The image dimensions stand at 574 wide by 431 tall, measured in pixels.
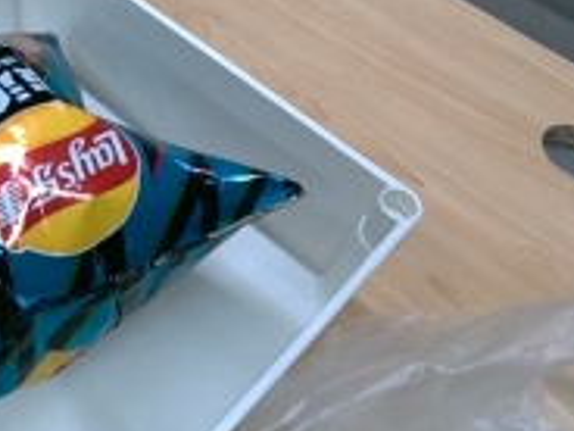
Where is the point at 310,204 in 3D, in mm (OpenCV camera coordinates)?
(11, -6, 334)

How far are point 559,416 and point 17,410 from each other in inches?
9.79

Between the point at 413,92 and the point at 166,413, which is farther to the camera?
the point at 413,92

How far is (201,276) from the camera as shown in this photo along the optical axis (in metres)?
0.345

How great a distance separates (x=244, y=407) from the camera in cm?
23.1

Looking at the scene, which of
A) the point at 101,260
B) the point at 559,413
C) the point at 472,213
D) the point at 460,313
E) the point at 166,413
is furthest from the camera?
the point at 472,213

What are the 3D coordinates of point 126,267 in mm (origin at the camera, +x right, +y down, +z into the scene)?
(-59, 19, 247)

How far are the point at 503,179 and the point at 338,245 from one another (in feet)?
0.481

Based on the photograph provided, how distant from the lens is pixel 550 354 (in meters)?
0.274

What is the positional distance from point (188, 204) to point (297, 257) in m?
0.112

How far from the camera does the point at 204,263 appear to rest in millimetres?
349

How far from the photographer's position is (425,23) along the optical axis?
0.502m

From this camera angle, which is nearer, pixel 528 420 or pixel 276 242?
pixel 528 420

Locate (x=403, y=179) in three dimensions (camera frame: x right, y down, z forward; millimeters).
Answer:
(69, -22, 411)

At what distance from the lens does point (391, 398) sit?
261mm

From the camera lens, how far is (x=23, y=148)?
0.229 meters

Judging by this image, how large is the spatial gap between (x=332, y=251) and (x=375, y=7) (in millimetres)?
240

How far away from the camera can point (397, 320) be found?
34.7 centimetres

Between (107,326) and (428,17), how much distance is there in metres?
0.359

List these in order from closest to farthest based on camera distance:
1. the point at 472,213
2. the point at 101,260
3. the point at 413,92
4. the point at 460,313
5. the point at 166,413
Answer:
the point at 101,260 < the point at 166,413 < the point at 460,313 < the point at 472,213 < the point at 413,92

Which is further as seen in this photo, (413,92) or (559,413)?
(413,92)

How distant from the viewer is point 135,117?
386mm

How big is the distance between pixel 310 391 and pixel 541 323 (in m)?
0.096
